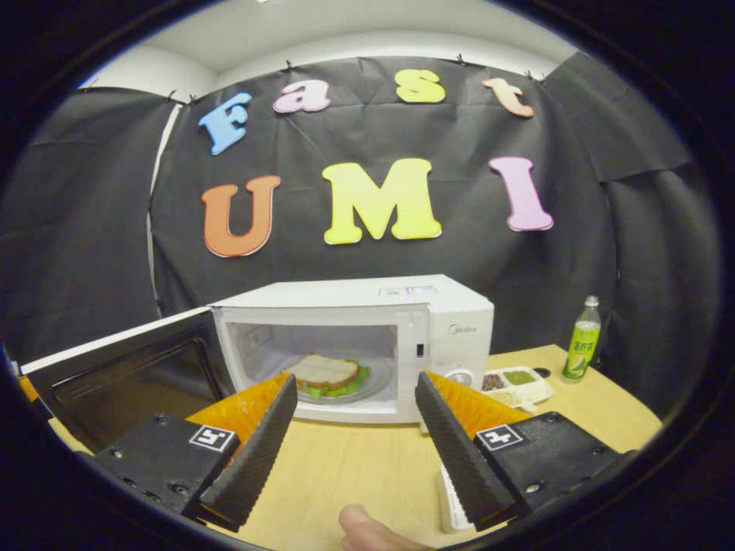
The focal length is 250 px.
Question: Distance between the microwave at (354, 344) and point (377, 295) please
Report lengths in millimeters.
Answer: 299

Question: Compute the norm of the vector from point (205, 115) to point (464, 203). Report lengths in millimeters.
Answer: 1127

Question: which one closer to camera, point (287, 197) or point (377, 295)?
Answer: point (377, 295)

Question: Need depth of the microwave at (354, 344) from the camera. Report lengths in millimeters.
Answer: 625

